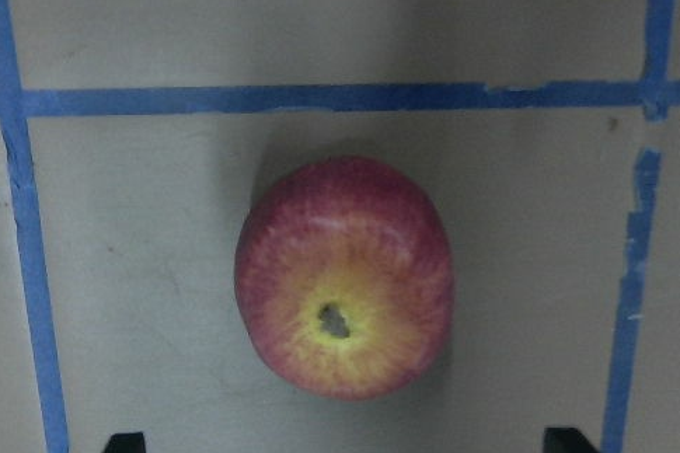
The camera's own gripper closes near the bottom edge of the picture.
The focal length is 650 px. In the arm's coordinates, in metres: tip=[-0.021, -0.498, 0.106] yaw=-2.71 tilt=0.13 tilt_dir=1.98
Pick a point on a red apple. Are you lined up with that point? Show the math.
Red apple: pixel (345, 276)
Where the gripper would land: (330, 363)
Gap right in the picture ≈ 0.004 m
Gap up in the picture ≈ 0.028 m
Picture right, in the arm's axes = (cos(yaw), sin(yaw)) = (cos(-2.71), sin(-2.71)) = (-0.908, -0.418)
Picture up, in the arm's axes = (-sin(yaw), cos(yaw)) = (0.418, -0.908)
Move = gap right × picture right + gap up × picture up = 0.004 × (-0.908, -0.418) + 0.028 × (0.418, -0.908) = (0.008, -0.027) m
Target = tip + move = (-0.021, -0.498) + (0.008, -0.027) = (-0.013, -0.525) m
Distance to move = √(0.008² + (-0.027)²) = 0.028 m
Lined up (within 0.02 m)? 0.028 ≥ 0.02, so no
